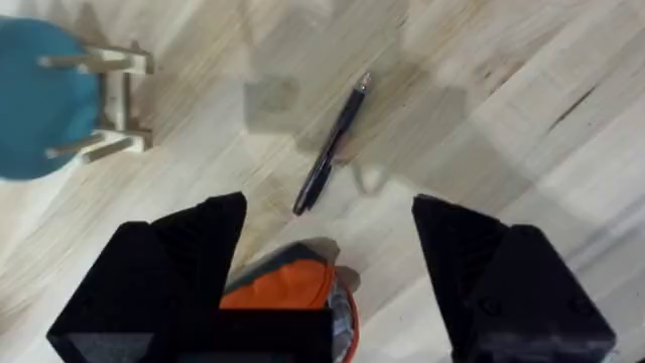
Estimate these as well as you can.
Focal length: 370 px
Of the surface at <285, 252> and the surface at <189, 24>, the shallower in depth is the surface at <189, 24>.
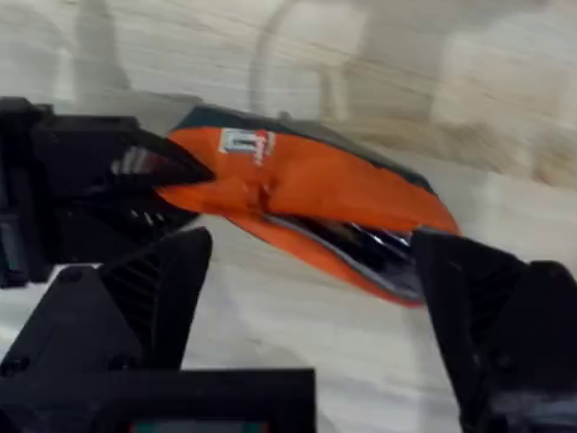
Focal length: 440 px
Of the surface at <228, 291> and the surface at <189, 188>, the shallower in depth is the surface at <189, 188>.
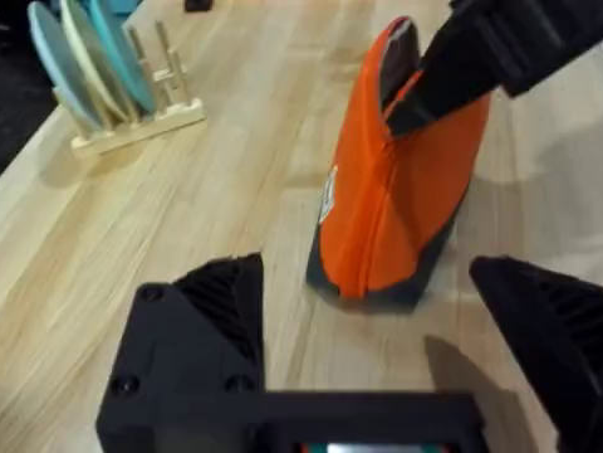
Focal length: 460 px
Of the surface at <336, 58> and the surface at <405, 336>, the shallower in depth is the surface at <405, 336>.
